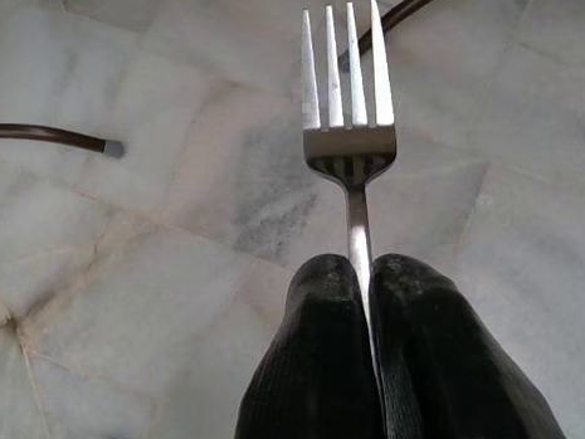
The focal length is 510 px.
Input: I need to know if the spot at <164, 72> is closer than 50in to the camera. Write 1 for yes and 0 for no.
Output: 1
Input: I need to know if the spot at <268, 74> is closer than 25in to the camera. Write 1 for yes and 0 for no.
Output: 0
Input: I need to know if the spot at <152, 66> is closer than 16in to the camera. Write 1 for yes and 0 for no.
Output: 0
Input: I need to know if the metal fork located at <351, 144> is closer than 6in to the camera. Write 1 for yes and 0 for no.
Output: 1
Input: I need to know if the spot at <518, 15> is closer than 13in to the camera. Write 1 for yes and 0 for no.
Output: 0
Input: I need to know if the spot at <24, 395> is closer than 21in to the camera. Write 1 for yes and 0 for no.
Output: 0
